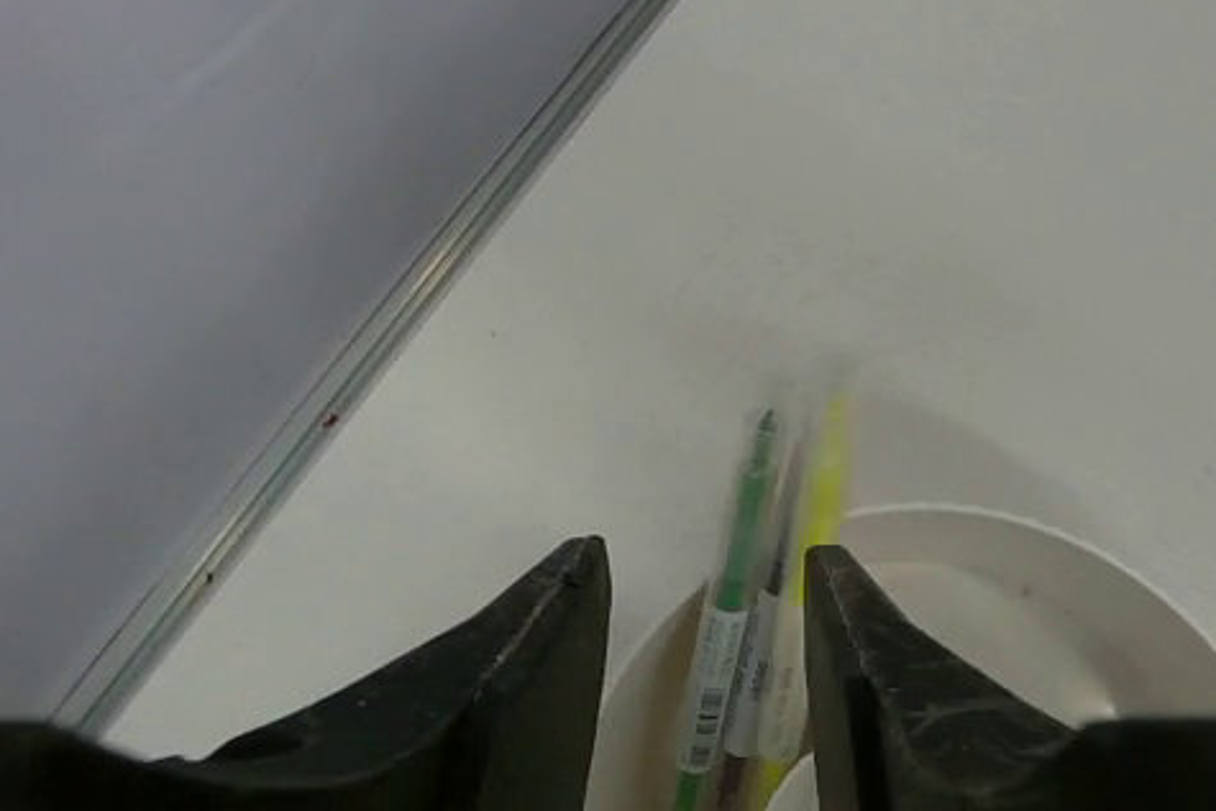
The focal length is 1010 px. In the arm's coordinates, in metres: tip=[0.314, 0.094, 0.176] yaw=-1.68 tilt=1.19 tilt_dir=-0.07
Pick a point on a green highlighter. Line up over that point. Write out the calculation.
Green highlighter: pixel (725, 607)
Spot straight below the gripper: (749, 623)
Offset right in the image ≈ -0.005 m
Offset up in the image ≈ 0.003 m
Image right, in the arm's axes = (cos(yaw), sin(yaw)) = (cos(-1.68), sin(-1.68)) = (-0.109, -0.994)
Image up, in the arm's axes = (-sin(yaw), cos(yaw)) = (0.994, -0.109)
Move = offset right · image right + offset up · image up = -0.005 · (-0.109, -0.994) + 0.003 · (0.994, -0.109) = (0.004, 0.005) m
Goal = tip + move = (0.314, 0.094) + (0.004, 0.005) = (0.318, 0.099) m
Length of the move = √(0.004² + 0.005²) = 0.006 m
Lined up already (within 0.02 m)? 0.006 < 0.02, so yes
